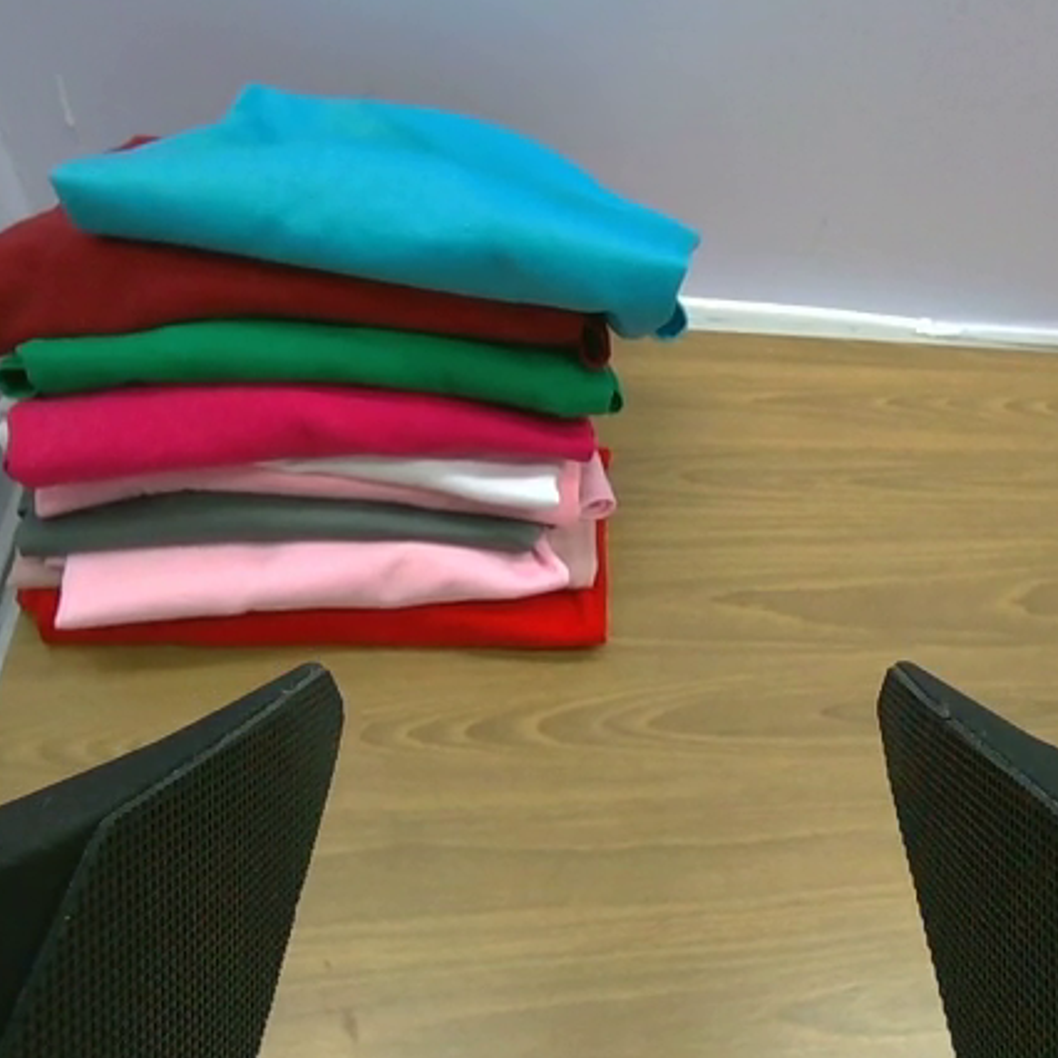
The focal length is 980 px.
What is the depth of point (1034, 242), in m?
0.705
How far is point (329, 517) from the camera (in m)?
0.454
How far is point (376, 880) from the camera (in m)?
0.431
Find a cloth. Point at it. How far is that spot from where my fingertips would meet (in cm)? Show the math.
Where the fingertips would meet: at (603, 686), depth ≈ 14.9 cm
Cloth: at (371, 189), depth ≈ 36.5 cm
Forward = object depth - fingertip depth = 36.5 - 14.9 = 21.6 cm
Right of the fingertips ≈ -9.7 cm
Down from the fingertips ≈ -16.0 cm
Total distance = √(forward² + right² + down²) = √(21.6² + (-9.7)² + (-16.0)²) = 28.6 cm
